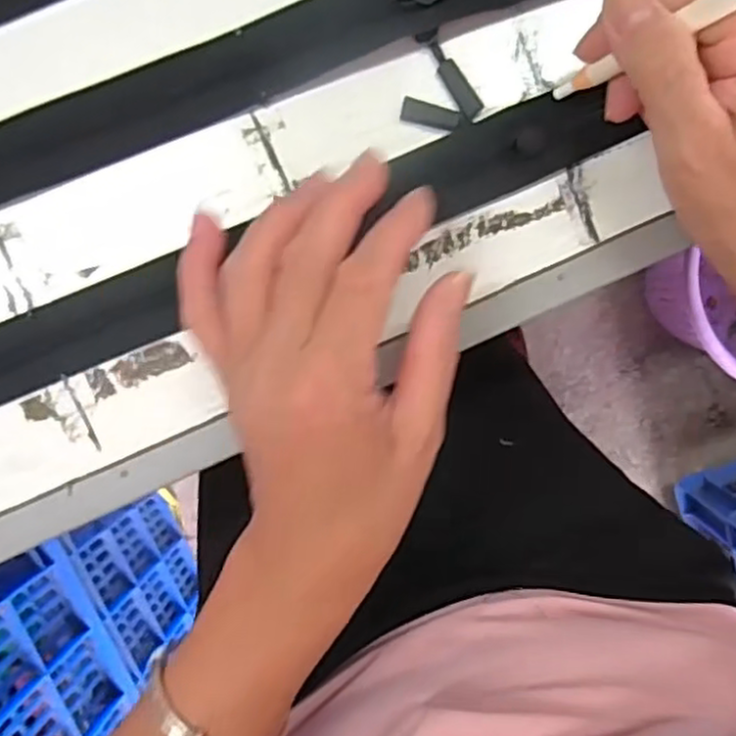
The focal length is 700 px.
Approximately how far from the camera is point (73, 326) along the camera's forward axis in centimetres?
31.5

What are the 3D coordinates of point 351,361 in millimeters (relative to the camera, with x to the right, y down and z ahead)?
(-3, -2, 231)

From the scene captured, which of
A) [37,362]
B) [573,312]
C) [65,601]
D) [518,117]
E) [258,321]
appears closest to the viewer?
[258,321]

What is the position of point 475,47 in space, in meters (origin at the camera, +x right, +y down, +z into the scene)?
(0.046, -0.133, 0.289)

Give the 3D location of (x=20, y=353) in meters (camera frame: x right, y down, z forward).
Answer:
(-0.139, -0.006, 0.315)

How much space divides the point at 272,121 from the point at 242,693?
0.743 feet

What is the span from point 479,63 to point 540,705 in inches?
11.25

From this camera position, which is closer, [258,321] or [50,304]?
[258,321]

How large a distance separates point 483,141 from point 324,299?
4.17 inches

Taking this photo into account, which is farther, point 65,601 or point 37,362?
point 65,601

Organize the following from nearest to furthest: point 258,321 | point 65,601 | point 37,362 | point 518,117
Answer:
point 258,321, point 518,117, point 37,362, point 65,601

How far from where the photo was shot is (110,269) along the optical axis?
311 mm

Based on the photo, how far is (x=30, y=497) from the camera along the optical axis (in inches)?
12.64

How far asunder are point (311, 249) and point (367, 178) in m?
0.037

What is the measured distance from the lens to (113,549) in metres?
0.896

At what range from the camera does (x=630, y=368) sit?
101.2 cm

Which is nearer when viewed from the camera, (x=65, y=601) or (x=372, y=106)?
(x=372, y=106)

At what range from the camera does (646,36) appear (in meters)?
0.223

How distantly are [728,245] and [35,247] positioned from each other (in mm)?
275

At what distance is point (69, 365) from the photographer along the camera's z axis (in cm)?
31.4

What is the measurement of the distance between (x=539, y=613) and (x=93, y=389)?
244 millimetres

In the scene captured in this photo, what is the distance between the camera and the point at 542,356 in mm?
1017

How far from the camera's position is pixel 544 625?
1.175 ft
